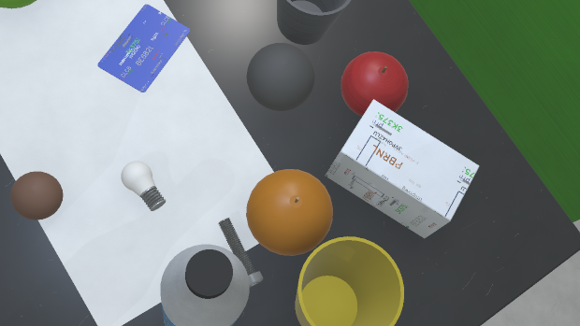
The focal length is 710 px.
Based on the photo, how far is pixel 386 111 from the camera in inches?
25.89

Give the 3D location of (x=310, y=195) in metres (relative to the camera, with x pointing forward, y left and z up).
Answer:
(0.621, -0.018, -0.029)

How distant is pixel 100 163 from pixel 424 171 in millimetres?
302

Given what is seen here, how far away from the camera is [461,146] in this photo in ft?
2.430

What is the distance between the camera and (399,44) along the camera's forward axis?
30.28 inches

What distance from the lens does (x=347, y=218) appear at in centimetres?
69.6

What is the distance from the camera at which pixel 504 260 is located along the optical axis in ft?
2.318

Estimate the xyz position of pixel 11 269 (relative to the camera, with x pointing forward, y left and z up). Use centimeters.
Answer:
(63.5, 24.3, -9.3)

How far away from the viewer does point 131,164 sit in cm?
65.4

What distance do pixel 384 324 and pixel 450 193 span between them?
0.139m

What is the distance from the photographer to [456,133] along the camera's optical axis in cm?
74.5

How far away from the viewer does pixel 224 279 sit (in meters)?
0.456

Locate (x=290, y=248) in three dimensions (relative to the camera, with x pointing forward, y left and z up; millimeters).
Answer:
(625, -1, -76)

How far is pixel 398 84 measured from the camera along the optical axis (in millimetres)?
686
